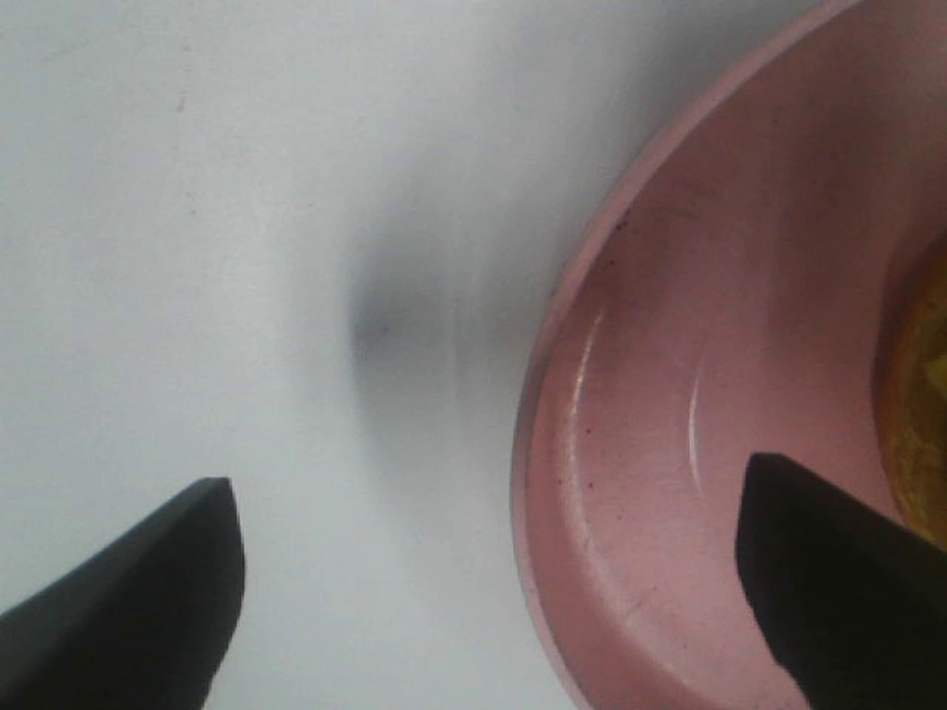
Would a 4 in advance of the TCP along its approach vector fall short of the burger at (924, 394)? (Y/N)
N
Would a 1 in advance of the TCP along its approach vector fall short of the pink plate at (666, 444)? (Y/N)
Y
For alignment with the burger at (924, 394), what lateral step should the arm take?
9.7 cm right
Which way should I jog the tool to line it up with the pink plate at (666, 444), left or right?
right
